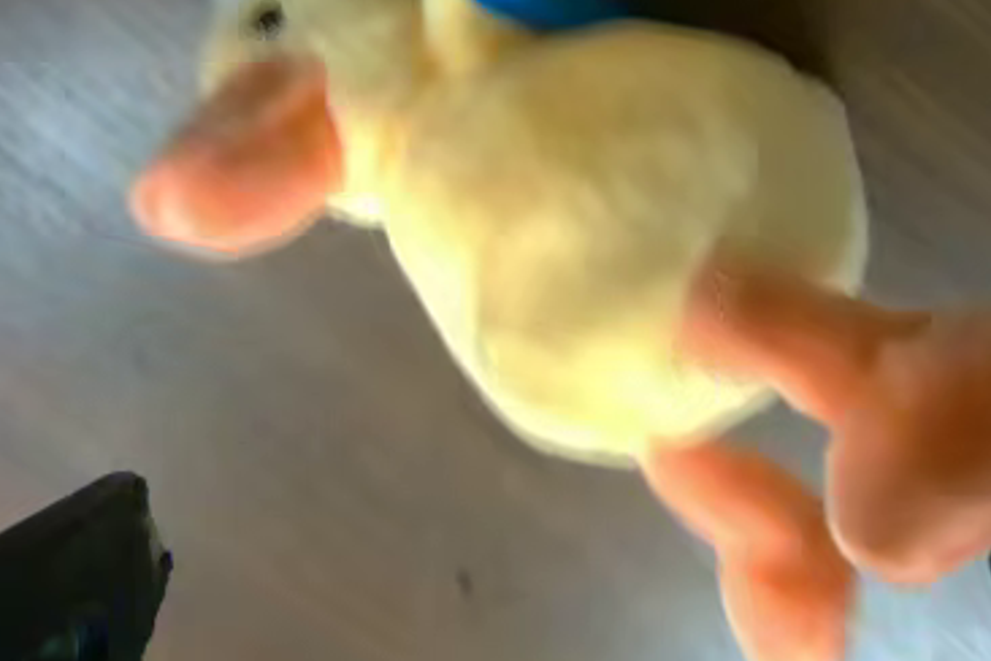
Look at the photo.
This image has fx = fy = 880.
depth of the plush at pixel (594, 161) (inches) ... 4.6
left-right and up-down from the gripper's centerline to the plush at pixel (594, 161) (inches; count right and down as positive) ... [0.1, -1.0]
